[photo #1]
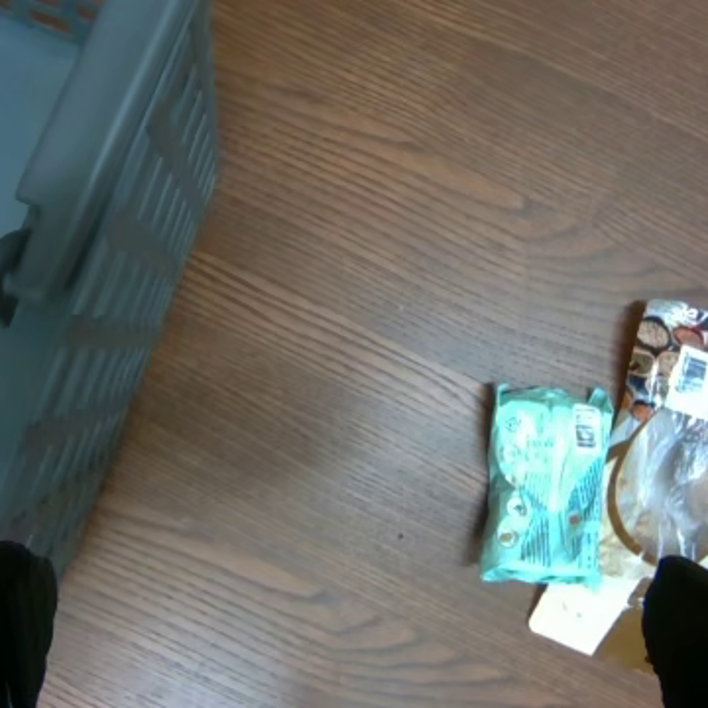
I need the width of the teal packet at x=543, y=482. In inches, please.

2.8 inches

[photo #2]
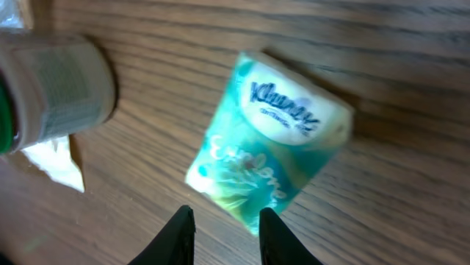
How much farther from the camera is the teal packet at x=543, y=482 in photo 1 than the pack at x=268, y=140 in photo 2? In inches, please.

11.6 inches

